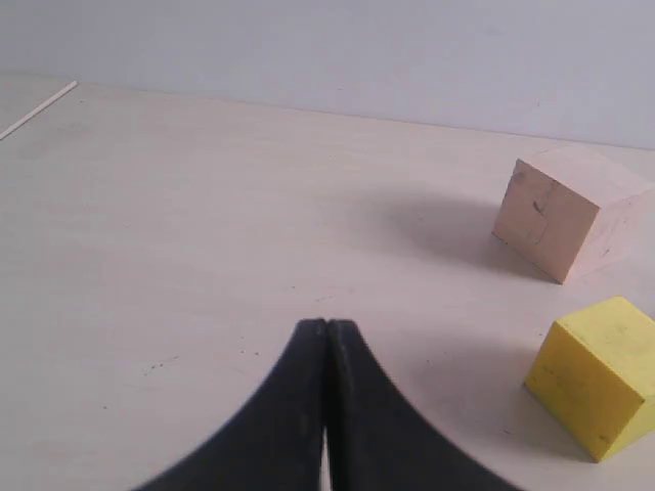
Suppose the large pale wooden cube located at (x=568, y=211) and a cup placed at the exact middle of the image trade positions. Which way does the large pale wooden cube located at (x=568, y=211) travel, left or right?

left

A stop to keep the yellow cube located at (x=600, y=373) from being shoved away by the gripper should go on which side of the yellow cube located at (x=600, y=373), right or left, in the camera's view?

right

If you stood beside the camera facing the same way as the lens, which side is the large pale wooden cube located at (x=568, y=211) on, left or right?

right

Zoomed in at the top of this image and scrolling down, which of the yellow cube located at (x=600, y=373) or the large pale wooden cube located at (x=568, y=211) comes into view first?

the large pale wooden cube

